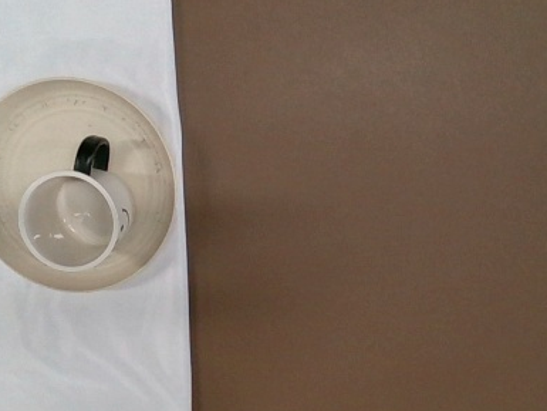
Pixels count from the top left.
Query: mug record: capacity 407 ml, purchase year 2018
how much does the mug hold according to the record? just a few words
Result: 407 ml
Query: The surface at [43, 241] — depth?
Result: 0.540 m
Query: Say whether the mug at [67, 223] sits closer to the lens than the surface at [31, 249] does.
Result: no
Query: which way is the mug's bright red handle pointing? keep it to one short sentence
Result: the mug's handle is actually black, and it points toward the top of the photo.
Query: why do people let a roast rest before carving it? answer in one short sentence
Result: resting helps the meat hold on to its juices when it's cut.
Query: Depth of the surface at [472, 47] from the viewer?
Result: 0.579 m
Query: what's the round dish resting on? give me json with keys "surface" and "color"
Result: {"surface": "cloth", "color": "white"}
Query: Depth to the surface at [130, 233], please.
Result: 0.598 m
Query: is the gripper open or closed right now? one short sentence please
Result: i can't tell, since no part of the gripper is visible in the photo.
